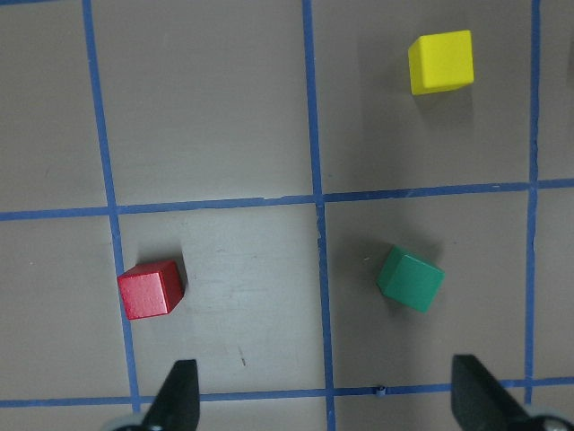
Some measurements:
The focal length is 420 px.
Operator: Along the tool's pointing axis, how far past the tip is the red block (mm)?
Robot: about 274mm
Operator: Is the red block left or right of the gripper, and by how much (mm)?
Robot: 161mm left
